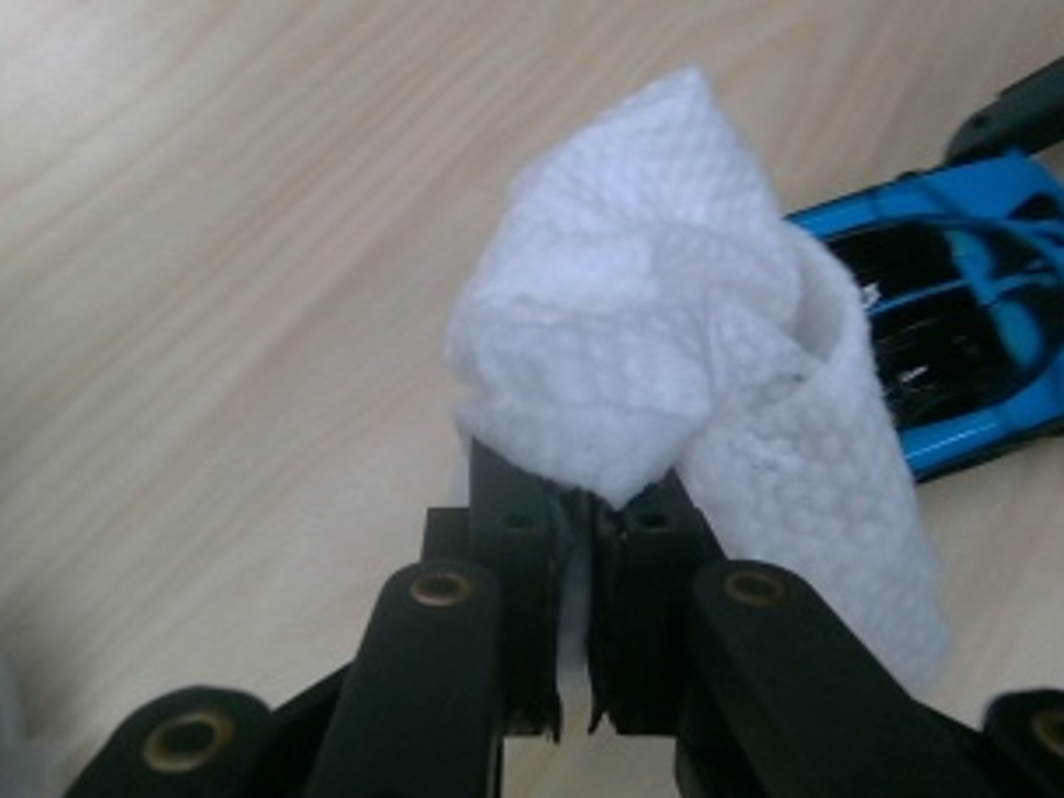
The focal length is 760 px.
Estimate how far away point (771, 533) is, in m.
0.10
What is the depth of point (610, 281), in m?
0.10
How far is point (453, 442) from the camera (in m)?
0.17
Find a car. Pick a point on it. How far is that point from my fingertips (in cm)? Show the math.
Where the fingertips would meet: pixel (548, 470), depth ≈ 11.4 cm
Car: pixel (1006, 288), depth ≈ 16.1 cm
Ahead = object depth − fingertip depth = 16.1 − 11.4 = 4.7 cm
Right of the fingertips ≈ 10.2 cm
Down from the fingertips ≈ -3.6 cm
Total distance = √(ahead² + right² + down²) = √(4.7² + 10.2² + (-3.6)²) = 11.8 cm
